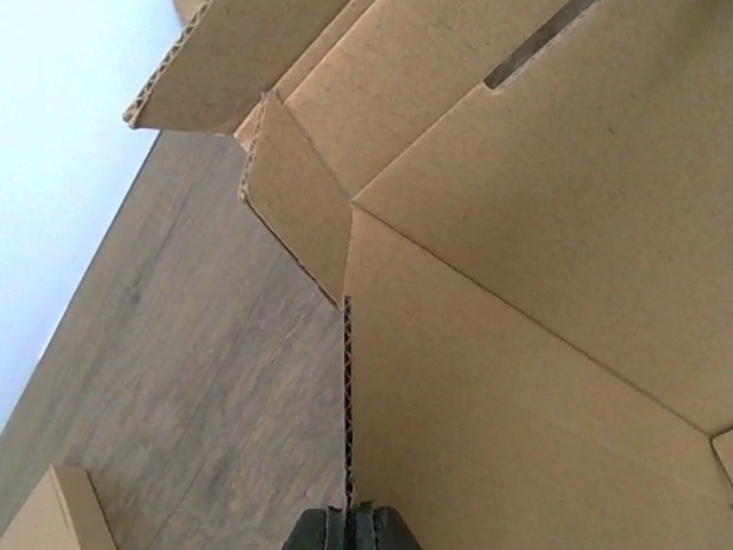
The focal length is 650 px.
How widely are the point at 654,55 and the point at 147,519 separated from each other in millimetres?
443

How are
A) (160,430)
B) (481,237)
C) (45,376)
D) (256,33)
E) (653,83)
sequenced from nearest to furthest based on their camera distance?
(256,33) < (653,83) < (481,237) < (160,430) < (45,376)

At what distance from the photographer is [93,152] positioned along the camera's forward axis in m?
0.597

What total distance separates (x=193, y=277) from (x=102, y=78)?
0.716 ft

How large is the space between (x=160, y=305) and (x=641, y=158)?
43.8cm

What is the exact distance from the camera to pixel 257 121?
12.0 cm

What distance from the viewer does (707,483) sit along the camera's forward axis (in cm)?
22.6

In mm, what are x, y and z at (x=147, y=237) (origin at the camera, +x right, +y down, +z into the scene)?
(-190, -32, 555)

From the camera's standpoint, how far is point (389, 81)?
12.5 centimetres

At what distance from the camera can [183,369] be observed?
47.5 centimetres

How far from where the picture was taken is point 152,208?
0.565 metres

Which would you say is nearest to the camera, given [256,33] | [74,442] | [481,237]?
[256,33]

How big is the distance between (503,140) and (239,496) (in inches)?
13.15

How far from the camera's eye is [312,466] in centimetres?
37.7

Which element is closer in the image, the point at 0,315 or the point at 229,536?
the point at 229,536

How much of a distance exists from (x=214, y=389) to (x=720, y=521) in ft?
1.057

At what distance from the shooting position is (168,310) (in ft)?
1.660

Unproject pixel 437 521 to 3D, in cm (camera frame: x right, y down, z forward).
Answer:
(1.3, 4.7, 12.0)

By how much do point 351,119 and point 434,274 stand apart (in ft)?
0.153

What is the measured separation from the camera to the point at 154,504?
449 mm

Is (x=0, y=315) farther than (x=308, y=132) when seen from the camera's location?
Yes

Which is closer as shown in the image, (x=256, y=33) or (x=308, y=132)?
(x=256, y=33)

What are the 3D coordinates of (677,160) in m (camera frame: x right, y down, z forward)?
(0.069, -0.025, 0.146)
